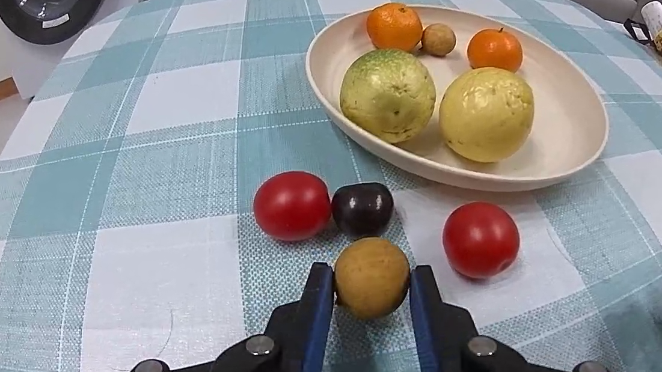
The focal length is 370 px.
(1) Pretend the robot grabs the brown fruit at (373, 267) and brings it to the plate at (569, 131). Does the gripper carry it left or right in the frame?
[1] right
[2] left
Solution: 1
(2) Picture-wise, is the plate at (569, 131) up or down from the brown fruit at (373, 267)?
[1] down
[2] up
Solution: 2
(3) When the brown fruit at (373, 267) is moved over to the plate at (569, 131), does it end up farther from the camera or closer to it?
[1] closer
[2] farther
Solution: 2
